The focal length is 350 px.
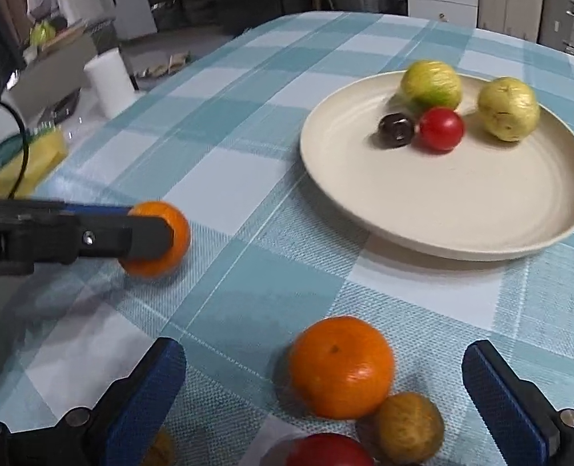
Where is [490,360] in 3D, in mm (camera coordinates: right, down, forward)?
(61, 39, 88)

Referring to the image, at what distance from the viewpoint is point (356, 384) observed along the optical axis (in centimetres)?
11.1

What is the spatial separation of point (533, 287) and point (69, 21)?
3619 millimetres

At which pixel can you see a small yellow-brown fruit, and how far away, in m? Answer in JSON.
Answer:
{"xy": [157, 454], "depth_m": 0.116}

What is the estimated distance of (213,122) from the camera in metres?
0.313

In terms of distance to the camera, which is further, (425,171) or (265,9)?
(265,9)

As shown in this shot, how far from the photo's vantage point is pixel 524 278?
152 millimetres

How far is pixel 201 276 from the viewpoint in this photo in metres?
0.194

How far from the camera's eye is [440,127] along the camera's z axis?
0.679ft

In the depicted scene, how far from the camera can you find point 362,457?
0.099 metres

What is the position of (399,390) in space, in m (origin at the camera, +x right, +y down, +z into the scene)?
(0.047, 0.067, 0.133)

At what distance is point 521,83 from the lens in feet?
0.630

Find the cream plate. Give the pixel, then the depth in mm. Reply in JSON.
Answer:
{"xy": [496, 220], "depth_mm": 177}

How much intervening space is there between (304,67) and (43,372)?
0.376 meters

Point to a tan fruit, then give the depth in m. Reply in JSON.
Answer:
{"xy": [407, 426], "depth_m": 0.100}

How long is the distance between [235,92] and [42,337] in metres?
0.291

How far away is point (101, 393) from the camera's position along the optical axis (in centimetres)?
15.5

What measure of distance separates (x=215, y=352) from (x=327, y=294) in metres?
0.063

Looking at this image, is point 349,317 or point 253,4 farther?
point 253,4

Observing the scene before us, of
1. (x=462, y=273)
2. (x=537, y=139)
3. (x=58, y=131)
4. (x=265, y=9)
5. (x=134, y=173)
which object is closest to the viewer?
(x=462, y=273)
